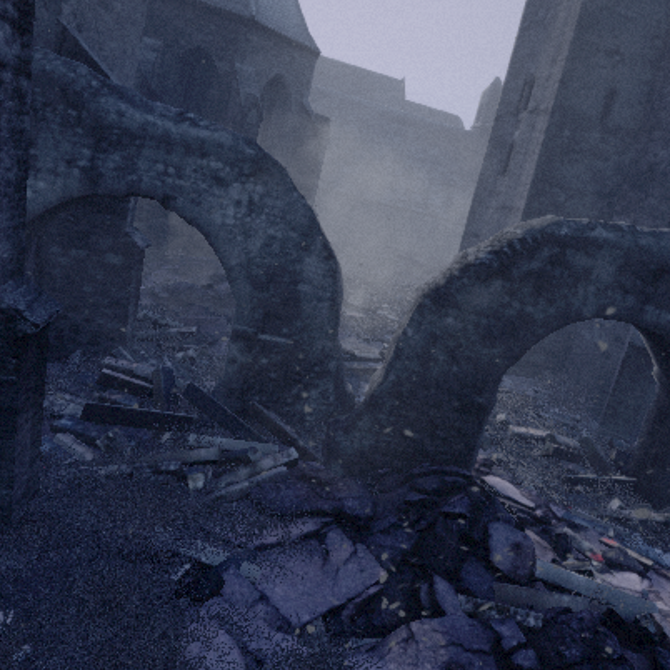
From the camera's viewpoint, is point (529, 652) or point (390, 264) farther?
point (390, 264)

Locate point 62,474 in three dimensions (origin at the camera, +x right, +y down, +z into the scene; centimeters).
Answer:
(-268, 137, 587)

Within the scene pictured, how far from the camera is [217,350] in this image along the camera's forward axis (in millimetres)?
10360

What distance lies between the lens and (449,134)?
36.4 metres

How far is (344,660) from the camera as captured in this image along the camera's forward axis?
4.44m

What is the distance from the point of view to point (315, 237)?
7196 millimetres

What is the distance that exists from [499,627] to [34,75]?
7.63 m

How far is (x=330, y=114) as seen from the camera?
34.3m

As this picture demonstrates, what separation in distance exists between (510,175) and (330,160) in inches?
814

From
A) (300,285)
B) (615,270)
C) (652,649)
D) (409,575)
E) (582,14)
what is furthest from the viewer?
(582,14)

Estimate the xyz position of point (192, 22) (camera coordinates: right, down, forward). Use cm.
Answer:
(-402, -904, 1548)

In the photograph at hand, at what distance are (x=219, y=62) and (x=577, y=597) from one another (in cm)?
1628

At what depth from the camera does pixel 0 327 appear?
4.59 m

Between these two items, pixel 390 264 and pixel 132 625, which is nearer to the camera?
pixel 132 625

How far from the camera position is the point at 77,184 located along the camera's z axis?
22.7ft

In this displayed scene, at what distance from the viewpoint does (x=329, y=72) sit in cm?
4568

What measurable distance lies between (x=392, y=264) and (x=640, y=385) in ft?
54.7

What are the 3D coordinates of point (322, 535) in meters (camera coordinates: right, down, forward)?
(-0.09, 2.04, 5.67)

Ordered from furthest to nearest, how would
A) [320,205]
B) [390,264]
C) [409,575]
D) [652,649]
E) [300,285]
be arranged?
1. [320,205]
2. [390,264]
3. [300,285]
4. [409,575]
5. [652,649]

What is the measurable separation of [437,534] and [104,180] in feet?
18.8

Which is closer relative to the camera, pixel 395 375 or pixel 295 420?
pixel 395 375

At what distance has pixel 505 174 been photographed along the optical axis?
13.4m

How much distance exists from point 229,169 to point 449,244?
27.8 m
